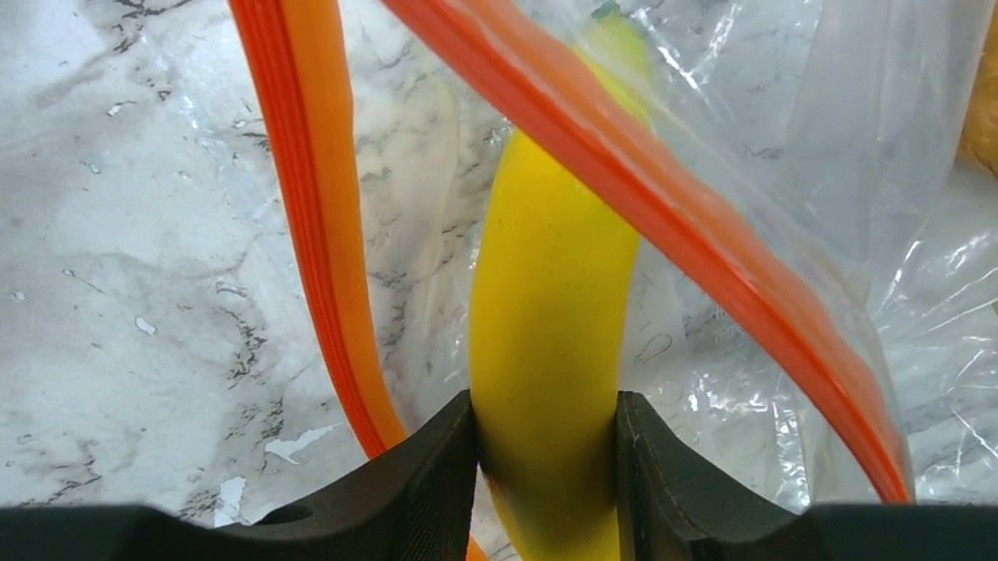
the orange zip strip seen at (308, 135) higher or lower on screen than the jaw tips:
Higher
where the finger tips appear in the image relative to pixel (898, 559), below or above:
Above
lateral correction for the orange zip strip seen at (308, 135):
Left
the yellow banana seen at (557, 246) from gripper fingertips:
51mm
